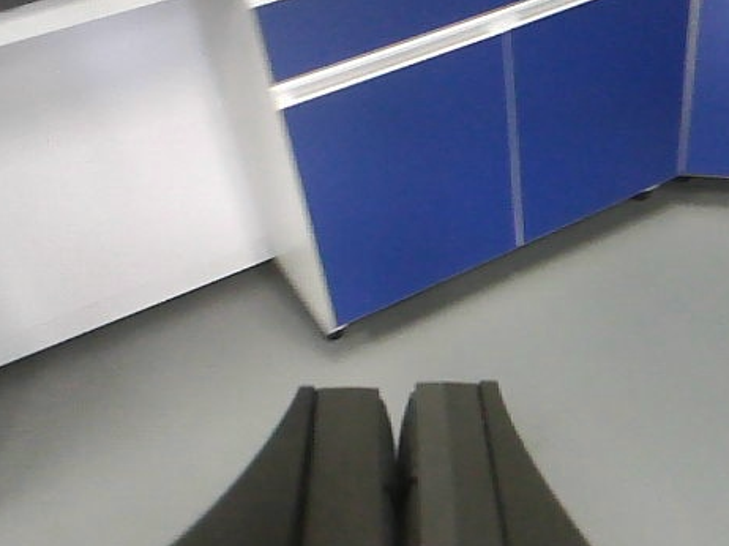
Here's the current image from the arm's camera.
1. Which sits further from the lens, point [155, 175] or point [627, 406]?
Point [155, 175].
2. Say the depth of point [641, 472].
About 1.11m.
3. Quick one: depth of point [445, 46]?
About 1.16m.
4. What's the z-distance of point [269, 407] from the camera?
About 1.35m.
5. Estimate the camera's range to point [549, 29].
About 1.23m.
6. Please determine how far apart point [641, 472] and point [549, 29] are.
About 0.69m.
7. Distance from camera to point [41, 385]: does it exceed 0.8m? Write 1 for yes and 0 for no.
1
